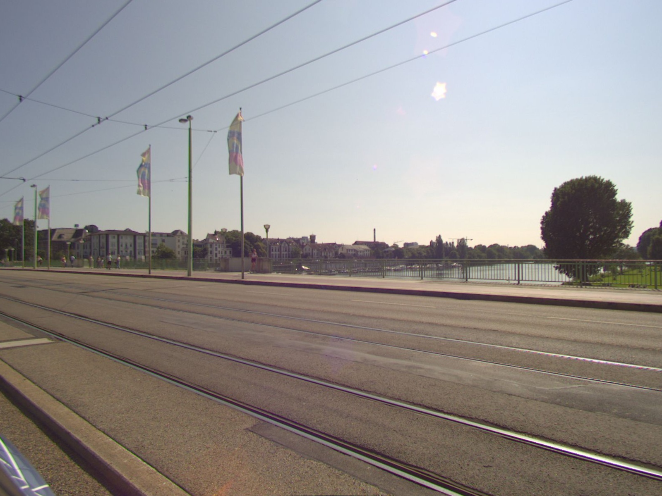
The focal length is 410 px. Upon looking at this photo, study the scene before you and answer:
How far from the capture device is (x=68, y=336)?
7395 millimetres

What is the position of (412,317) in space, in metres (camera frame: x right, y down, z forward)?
(1.92, 1.61, 9.77)

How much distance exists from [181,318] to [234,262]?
78.5 ft

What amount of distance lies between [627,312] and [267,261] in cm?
2256

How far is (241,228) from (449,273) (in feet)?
39.5

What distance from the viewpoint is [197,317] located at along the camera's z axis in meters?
9.39

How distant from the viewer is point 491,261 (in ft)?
63.2

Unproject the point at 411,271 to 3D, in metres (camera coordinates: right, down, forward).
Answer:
(4.30, 1.25, 22.16)

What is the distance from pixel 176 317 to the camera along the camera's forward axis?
371 inches

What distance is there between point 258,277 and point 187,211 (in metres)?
6.96

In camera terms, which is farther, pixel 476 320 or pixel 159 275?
pixel 159 275

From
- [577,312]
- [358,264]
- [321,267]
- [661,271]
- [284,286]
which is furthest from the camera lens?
[321,267]

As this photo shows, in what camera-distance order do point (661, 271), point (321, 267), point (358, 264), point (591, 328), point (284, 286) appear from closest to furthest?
point (591, 328) < point (661, 271) < point (284, 286) < point (358, 264) < point (321, 267)

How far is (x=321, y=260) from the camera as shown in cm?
2638

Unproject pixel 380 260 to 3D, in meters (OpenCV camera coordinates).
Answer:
(2.81, 0.67, 23.33)

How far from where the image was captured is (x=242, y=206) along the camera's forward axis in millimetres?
24370

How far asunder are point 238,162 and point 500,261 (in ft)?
49.5

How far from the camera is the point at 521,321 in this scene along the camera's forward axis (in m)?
9.14

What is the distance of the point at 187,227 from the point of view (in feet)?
92.7

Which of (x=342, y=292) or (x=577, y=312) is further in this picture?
(x=342, y=292)

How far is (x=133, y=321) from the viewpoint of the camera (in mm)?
8982

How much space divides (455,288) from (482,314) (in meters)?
6.61
